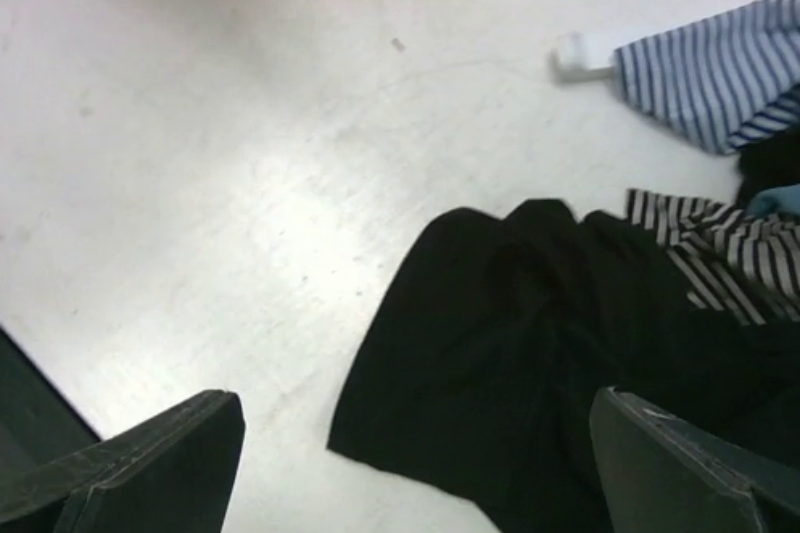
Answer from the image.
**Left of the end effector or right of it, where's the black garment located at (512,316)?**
Looks like right.

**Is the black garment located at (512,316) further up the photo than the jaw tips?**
Yes.

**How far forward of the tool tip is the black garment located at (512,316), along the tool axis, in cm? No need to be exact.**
20 centimeters more.

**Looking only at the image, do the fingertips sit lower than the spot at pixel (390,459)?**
No.

